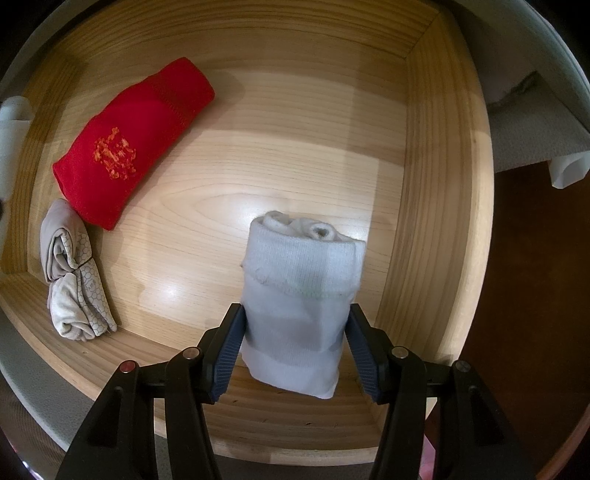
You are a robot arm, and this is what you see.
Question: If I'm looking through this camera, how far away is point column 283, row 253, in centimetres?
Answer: roughly 9.3 centimetres

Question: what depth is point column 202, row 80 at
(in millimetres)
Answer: roughly 112 millimetres

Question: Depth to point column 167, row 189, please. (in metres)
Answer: roughly 0.138 metres

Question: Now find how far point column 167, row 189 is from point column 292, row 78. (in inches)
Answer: roughly 4.7 inches

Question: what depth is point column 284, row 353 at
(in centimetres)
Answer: roughly 10.3 centimetres

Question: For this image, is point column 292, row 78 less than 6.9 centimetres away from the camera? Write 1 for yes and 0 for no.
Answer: 0

